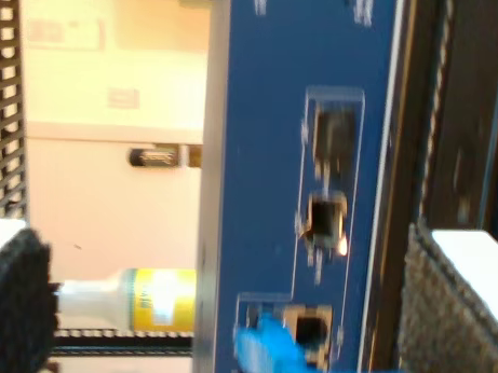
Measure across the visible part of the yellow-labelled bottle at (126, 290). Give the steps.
Physical size ≈ 6.1 cm
Edge pixels: (126, 329), (127, 270)
Size in pixels = √((127 - 126)² + (329 - 270)²) = 59 px
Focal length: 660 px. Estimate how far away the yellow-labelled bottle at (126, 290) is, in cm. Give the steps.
Distance = focal length · physical size / size in pixels = 660 · 6.1 / 59 = 68.2 cm
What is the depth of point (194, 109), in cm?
249.3
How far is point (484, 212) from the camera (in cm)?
17.4
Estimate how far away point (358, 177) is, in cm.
17.9
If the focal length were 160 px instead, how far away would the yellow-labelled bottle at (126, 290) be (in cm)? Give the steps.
Distance = focal length · physical size / size in pixels = 160 · 6.1 / 59 = 16.5 cm
